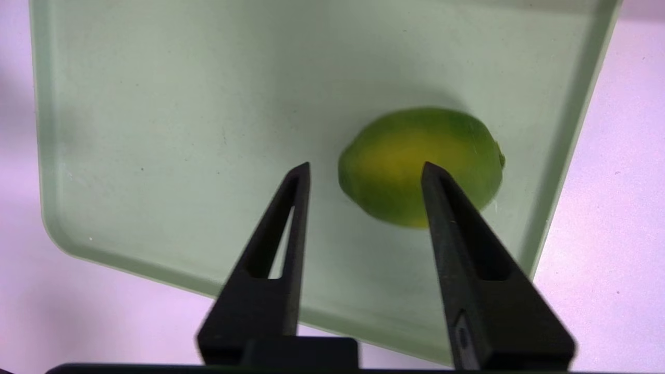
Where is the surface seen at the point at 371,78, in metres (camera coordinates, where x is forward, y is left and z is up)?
(0.215, -0.025, 0.069)

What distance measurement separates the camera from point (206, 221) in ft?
0.863

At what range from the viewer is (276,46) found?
0.740ft

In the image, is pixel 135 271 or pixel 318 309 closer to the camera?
pixel 318 309

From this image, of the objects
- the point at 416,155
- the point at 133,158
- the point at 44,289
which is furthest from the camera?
the point at 44,289

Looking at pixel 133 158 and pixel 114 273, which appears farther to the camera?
pixel 114 273

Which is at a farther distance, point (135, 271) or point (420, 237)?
point (135, 271)

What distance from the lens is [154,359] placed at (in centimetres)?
30.7

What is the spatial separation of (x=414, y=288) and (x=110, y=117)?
26.6 centimetres

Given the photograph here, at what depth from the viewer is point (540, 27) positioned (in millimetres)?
190

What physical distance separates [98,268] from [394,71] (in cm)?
30.2

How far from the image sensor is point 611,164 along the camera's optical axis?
0.195 meters

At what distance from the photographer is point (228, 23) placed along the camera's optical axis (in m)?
0.230

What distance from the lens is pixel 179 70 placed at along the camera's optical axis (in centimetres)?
24.5

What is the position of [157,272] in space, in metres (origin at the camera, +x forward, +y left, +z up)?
(0.281, 0.146, -0.071)

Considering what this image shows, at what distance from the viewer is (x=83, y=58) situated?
0.263 meters

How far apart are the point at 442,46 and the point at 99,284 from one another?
343 millimetres

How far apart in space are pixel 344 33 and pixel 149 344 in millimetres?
309

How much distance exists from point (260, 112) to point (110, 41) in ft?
0.433

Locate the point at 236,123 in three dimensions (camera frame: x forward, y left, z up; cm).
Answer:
(24.2, 6.8, 4.5)

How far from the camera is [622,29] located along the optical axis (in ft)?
0.600

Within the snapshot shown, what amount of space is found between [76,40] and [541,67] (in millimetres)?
328

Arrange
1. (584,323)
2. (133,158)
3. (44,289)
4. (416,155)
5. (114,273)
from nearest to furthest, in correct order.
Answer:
(416,155) < (584,323) < (133,158) < (114,273) < (44,289)
